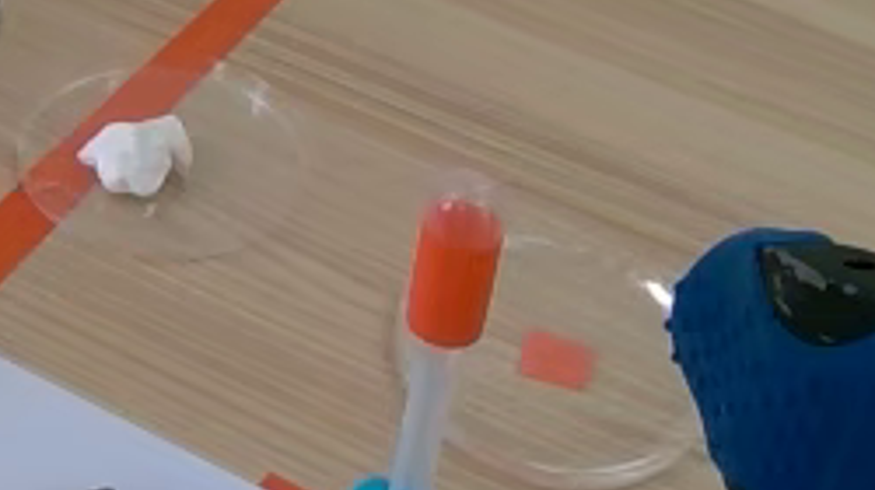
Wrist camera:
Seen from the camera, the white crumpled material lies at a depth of 42 cm.
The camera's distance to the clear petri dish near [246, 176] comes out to 44 cm.
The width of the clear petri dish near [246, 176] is 9 cm.
